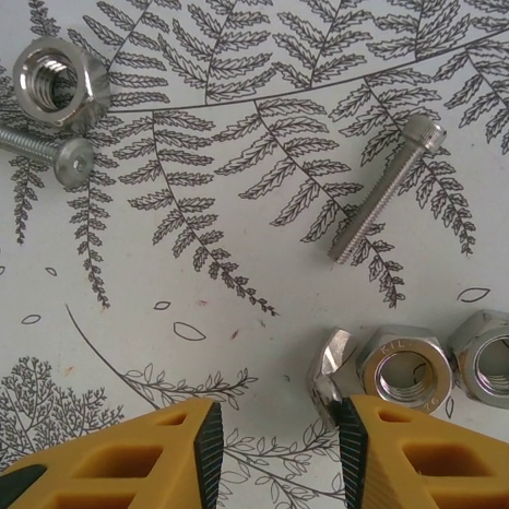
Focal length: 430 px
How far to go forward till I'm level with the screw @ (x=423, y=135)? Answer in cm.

2.3 cm

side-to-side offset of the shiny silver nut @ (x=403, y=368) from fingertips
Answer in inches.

1.1 in to the right

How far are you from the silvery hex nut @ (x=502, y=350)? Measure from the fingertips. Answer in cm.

5.0 cm

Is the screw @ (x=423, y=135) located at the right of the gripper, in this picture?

Yes

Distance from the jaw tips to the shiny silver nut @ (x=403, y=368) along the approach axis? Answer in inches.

0.3 in

